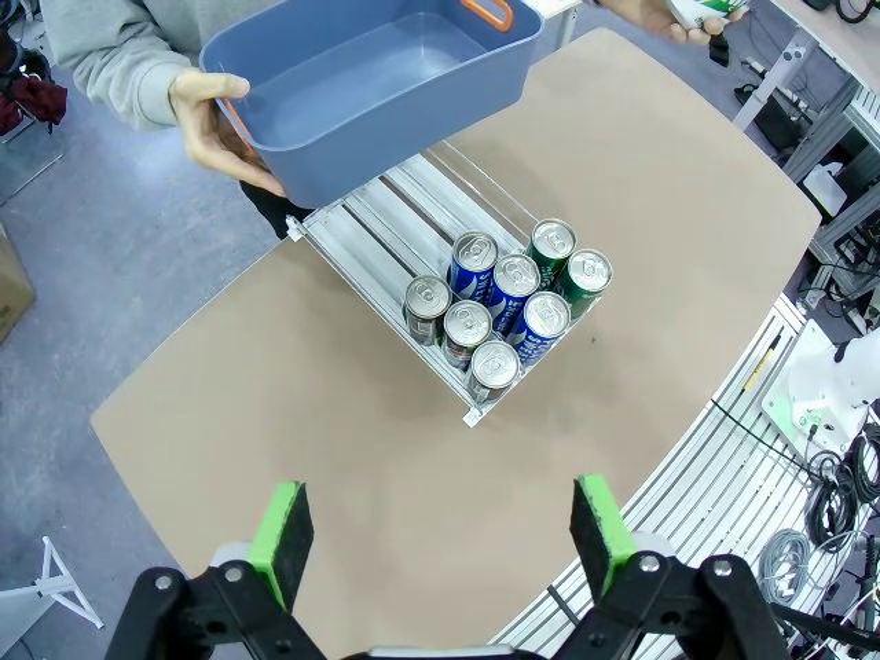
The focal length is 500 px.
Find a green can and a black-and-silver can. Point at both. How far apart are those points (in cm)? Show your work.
Green can: pixel (587, 274), depth ≈ 53.3 cm
Black-and-silver can: pixel (469, 319), depth ≈ 52.9 cm
Offset across the image ≈ 14.2 cm
Depth offset = 53.3 − 52.9 = 0.4 cm
Straight-line distance = √(offset across the image² + depth offset²) = √(14.2² + 0.4²) = 14.2 cm
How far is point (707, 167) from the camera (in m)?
0.758
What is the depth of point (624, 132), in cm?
76.7
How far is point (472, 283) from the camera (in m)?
0.556
